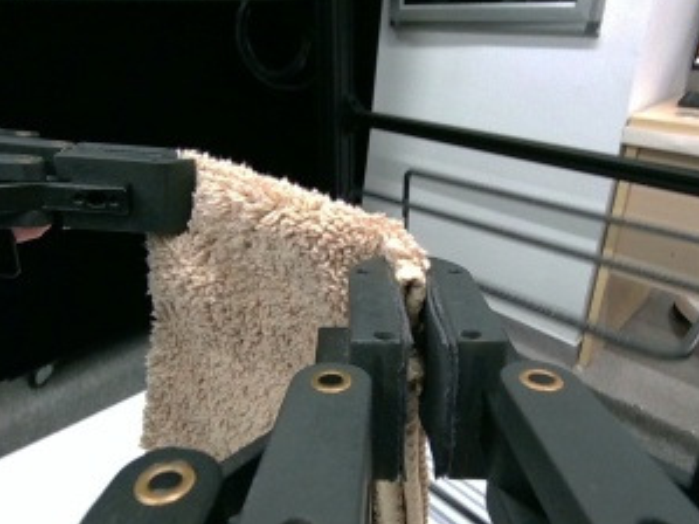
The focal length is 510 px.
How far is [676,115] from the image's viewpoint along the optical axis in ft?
3.85

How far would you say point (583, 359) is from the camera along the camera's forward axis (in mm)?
1482

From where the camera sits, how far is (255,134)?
1.48 metres

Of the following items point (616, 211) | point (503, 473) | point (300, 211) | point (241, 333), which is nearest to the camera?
point (503, 473)

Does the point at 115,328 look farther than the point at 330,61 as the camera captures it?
Yes

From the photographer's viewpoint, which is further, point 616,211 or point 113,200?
point 616,211

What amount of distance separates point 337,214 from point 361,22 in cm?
134.6

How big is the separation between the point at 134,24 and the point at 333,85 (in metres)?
0.50

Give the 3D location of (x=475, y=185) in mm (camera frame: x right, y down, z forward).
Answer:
(374, -225, 1501)

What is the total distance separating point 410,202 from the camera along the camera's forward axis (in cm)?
171.2

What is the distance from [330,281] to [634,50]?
4.113ft

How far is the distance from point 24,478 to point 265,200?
0.42 meters

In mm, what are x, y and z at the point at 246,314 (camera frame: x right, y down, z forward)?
(-34, 17, 167)

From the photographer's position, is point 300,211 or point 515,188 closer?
point 300,211

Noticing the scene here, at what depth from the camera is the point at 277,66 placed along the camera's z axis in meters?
1.43

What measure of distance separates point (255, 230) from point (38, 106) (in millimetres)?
1207

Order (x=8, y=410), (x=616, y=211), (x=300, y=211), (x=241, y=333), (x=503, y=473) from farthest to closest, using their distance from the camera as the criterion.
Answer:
(x=8, y=410)
(x=616, y=211)
(x=241, y=333)
(x=300, y=211)
(x=503, y=473)

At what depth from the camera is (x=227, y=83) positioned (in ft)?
4.49

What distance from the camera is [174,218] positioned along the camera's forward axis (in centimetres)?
15.9

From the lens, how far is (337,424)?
0.06m

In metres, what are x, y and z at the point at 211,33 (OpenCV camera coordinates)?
(-0.348, -0.576, 1.289)

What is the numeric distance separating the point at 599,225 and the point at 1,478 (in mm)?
1318

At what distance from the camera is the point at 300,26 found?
142.7 cm
